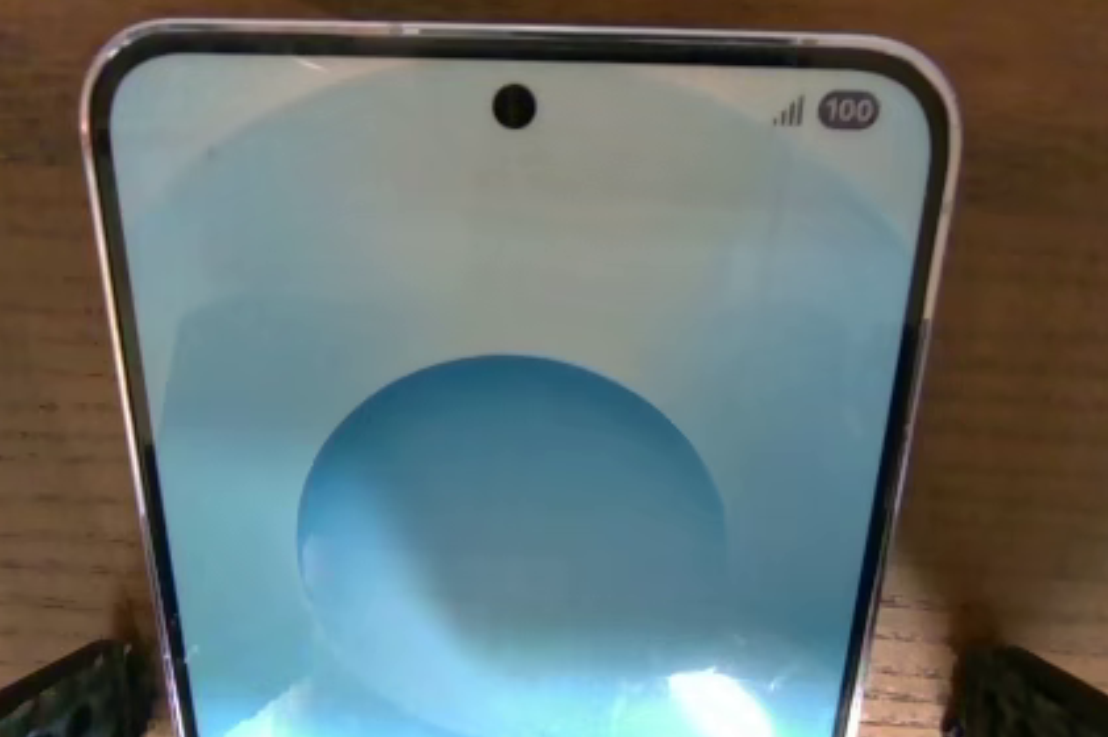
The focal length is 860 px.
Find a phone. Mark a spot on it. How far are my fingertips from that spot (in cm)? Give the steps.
Where the fingertips would meet: pixel (542, 695), depth ≈ 9.5 cm
Phone: pixel (519, 261), depth ≈ 7.4 cm
Forward = object depth - fingertip depth = 7.4 - 9.5 = -2.1 cm
Right of the fingertips ≈ -0.2 cm
Down from the fingertips ≈ -4.5 cm
Total distance = √(forward² + right² + down²) = √((-2.1)² + (-0.2)² + (-4.5)²) = 5.0 cm
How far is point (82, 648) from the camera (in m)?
0.092
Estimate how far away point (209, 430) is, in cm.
7.9
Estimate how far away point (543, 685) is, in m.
0.088
